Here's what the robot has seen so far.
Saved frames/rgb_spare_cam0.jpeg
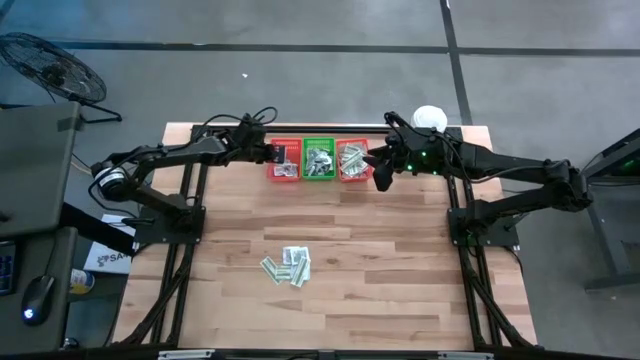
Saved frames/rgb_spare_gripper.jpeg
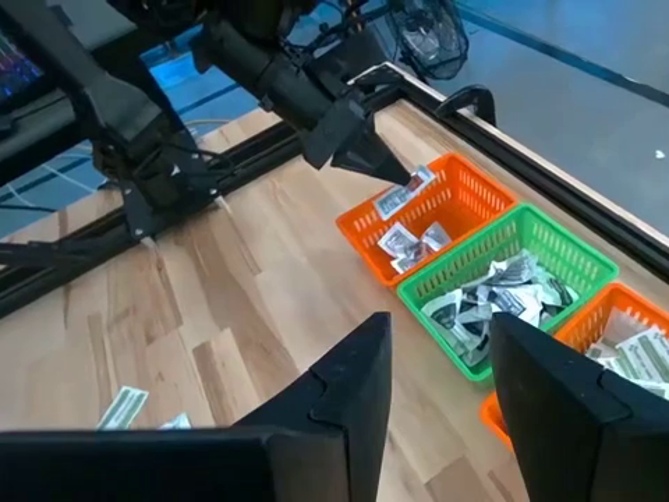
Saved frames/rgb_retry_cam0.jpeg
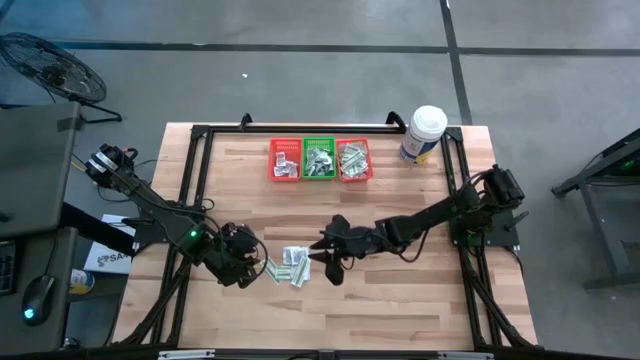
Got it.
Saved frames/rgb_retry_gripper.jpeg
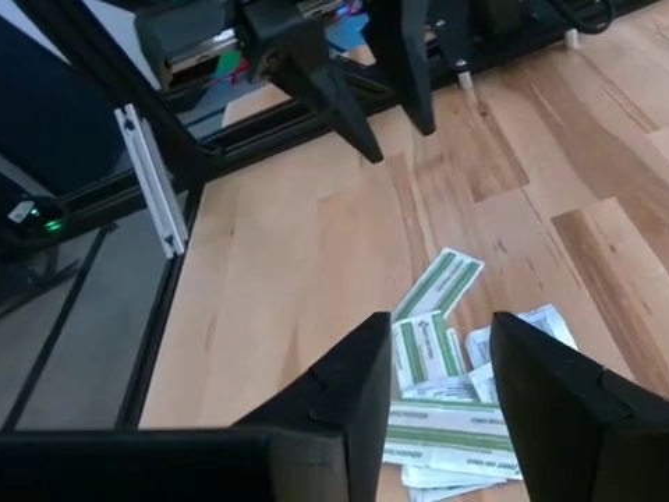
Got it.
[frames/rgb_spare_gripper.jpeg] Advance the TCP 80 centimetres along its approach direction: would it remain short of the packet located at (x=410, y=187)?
No
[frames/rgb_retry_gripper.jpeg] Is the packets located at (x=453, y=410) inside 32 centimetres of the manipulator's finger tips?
Yes
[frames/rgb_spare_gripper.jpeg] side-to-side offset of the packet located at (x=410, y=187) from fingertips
That's 0.4 centimetres to the left.
